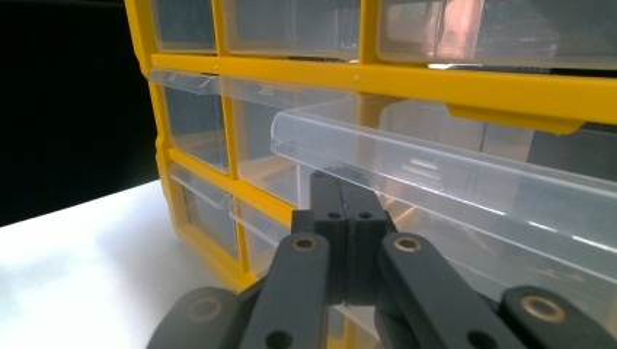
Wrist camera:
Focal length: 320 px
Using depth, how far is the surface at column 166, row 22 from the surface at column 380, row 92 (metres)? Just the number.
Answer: 0.243
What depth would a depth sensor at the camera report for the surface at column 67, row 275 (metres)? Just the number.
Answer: 0.332
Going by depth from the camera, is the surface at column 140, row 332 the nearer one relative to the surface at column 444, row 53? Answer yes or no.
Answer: No.
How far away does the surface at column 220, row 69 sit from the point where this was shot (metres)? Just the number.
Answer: 0.224
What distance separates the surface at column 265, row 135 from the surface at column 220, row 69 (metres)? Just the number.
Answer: 0.058
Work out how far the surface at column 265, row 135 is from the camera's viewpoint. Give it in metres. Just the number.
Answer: 0.221
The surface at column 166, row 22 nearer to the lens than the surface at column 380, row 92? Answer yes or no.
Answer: No.
